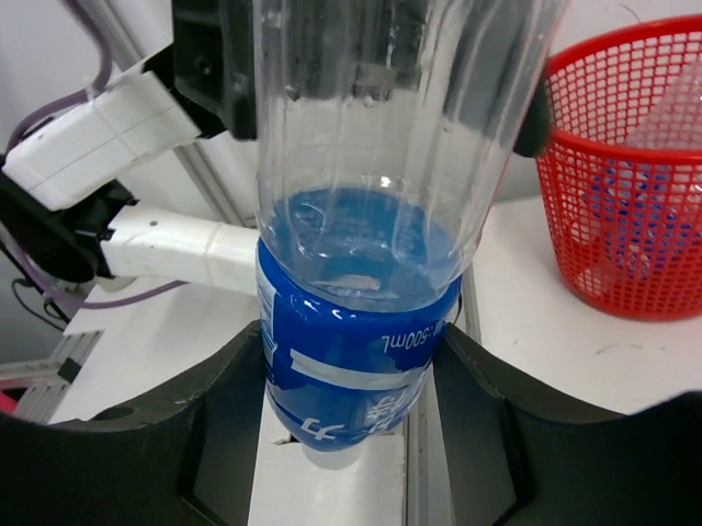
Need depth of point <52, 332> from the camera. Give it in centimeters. About 110.3 cm from the camera.
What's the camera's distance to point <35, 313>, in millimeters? Its depth is about 1053 mm.
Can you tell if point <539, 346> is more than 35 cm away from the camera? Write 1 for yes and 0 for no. 1
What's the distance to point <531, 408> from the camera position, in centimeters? It's 7.4 cm away.
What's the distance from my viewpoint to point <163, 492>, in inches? 2.6 in or so.
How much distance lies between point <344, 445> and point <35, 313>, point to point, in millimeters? Roughly 1202 mm in a straight line.
